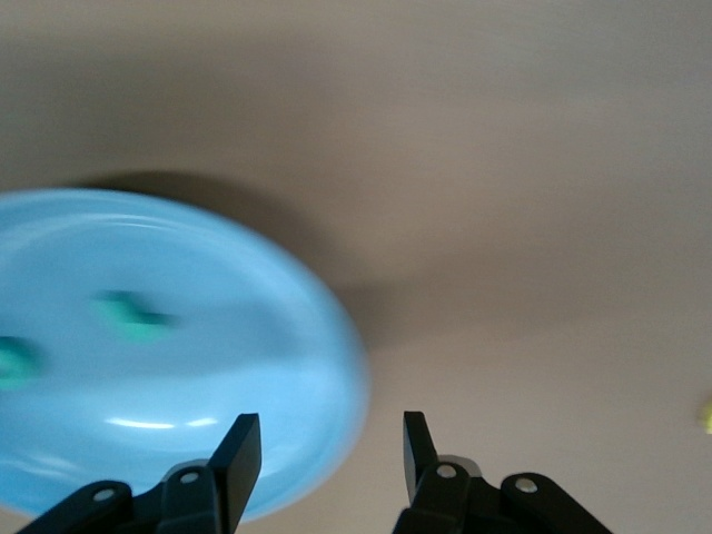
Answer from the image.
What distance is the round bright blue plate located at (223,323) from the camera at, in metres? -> ~0.197 m
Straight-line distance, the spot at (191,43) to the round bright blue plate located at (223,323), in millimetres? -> ~114 mm
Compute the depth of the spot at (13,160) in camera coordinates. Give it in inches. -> ~6.3 in
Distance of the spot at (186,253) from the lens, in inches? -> ~7.0 in
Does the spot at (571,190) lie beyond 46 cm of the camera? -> no
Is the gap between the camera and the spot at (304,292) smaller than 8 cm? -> no
